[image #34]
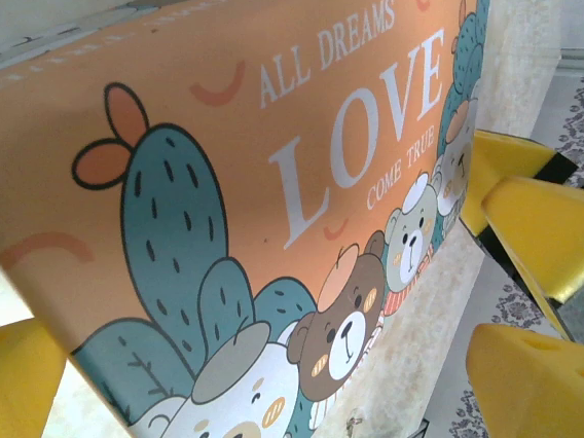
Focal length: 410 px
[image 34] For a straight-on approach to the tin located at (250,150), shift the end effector 0.1 inches to the left and 1.8 inches up.
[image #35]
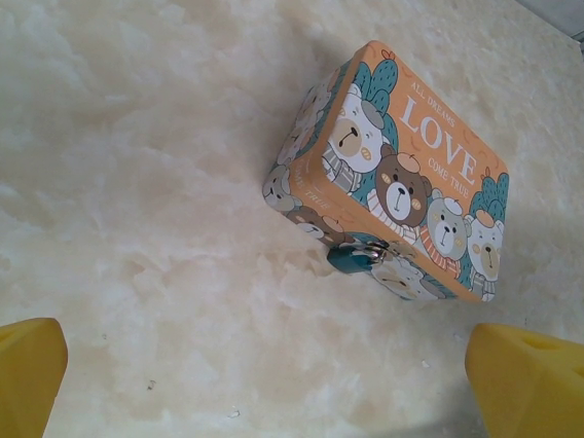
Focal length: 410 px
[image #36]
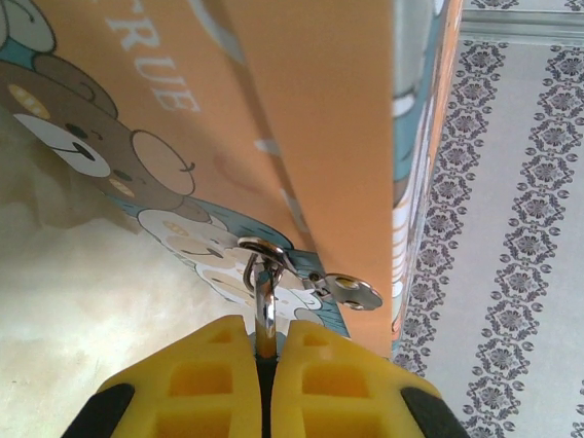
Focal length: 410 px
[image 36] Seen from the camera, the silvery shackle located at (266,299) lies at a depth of 3.4 inches.
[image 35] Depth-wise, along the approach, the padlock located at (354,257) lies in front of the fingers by 7.0 inches.
